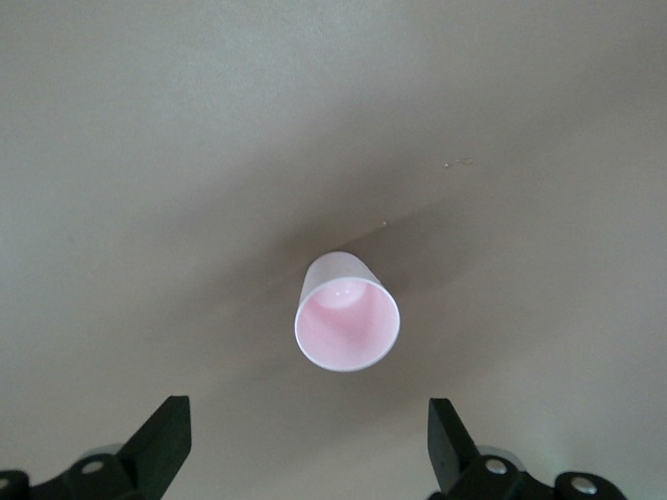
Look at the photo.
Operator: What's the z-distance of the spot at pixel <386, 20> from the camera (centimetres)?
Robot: 29.8
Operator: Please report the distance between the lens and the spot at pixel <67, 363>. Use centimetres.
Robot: 36.3
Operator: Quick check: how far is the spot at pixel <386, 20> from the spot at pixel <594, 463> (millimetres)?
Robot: 542
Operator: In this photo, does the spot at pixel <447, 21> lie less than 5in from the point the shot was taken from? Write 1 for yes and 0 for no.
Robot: 0
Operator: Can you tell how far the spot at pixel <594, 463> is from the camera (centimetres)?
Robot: 48.5
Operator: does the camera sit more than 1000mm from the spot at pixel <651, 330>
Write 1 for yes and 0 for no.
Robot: 0
